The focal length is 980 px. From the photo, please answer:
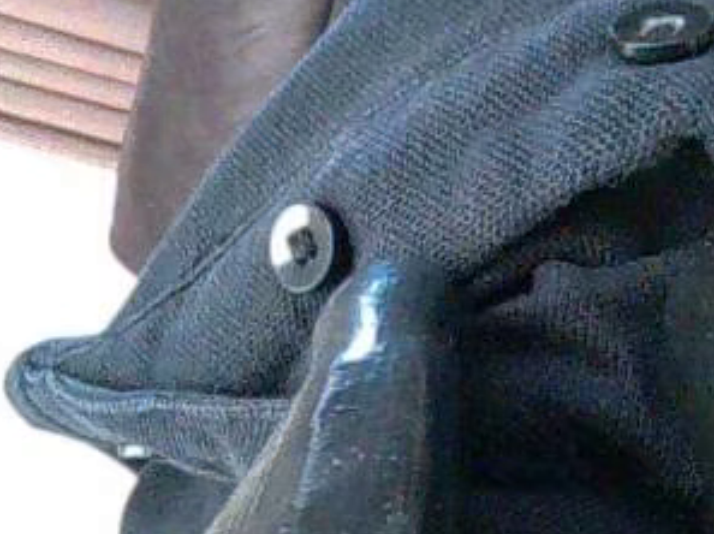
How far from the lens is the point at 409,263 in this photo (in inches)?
3.83

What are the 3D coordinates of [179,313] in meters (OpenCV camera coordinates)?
(-0.021, 0.006, 0.124)

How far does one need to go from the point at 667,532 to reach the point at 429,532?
0.037 meters

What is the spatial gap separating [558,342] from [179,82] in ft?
3.765

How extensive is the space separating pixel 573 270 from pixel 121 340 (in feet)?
0.197

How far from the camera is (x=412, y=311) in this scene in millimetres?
85

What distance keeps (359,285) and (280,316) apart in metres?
0.021

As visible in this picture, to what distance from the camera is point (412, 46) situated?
4.77 inches

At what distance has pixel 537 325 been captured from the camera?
0.095m

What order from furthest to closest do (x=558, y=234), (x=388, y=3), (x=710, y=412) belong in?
(x=388, y=3)
(x=558, y=234)
(x=710, y=412)

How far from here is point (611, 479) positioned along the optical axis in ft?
0.298

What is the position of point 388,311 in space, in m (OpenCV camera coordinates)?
(0.003, 0.004, 0.084)

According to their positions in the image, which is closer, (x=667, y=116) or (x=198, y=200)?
(x=667, y=116)

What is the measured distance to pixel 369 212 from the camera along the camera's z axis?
10.4 centimetres

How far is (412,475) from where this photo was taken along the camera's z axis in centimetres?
6.2

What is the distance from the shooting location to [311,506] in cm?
6.0

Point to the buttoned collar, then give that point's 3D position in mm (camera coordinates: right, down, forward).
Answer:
(546, 70), at (19, -19, 96)

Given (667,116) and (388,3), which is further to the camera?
(388,3)
